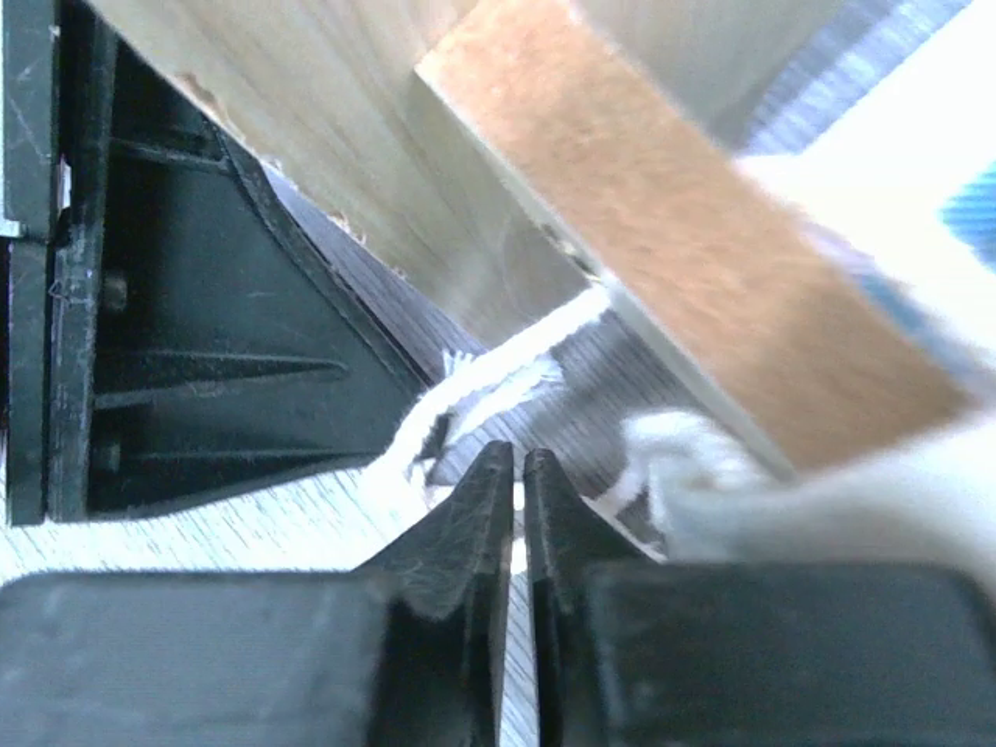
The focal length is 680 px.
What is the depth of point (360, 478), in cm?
17.6
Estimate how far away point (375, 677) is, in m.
0.040
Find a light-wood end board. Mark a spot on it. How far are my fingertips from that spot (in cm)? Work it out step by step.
Where the fingertips would meet: pixel (516, 463), depth ≈ 14.9 cm
Light-wood end board: pixel (613, 170), depth ≈ 5.2 cm
Ahead = object depth - fingertip depth = 5.2 - 14.9 = -9.7 cm
Right of the fingertips ≈ 0.9 cm
Down from the fingertips ≈ -3.4 cm
Distance = √(ahead² + right² + down²) = √((-9.7)² + 0.9² + (-3.4)²) = 10.3 cm
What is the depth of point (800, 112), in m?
0.172
